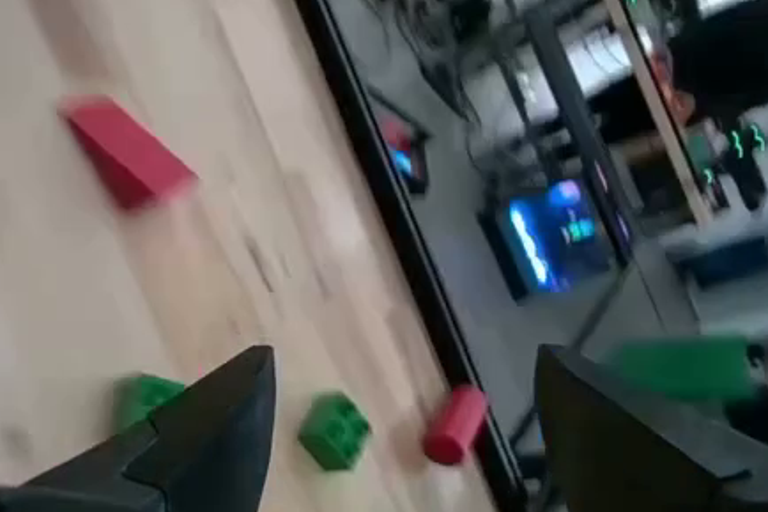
the red cylinder lateral position vs fingertips: 0.07m right
the red cylinder along-axis offset from the jaw tips: 0.24m
EE vertical move in image to aim at the red cylinder: down
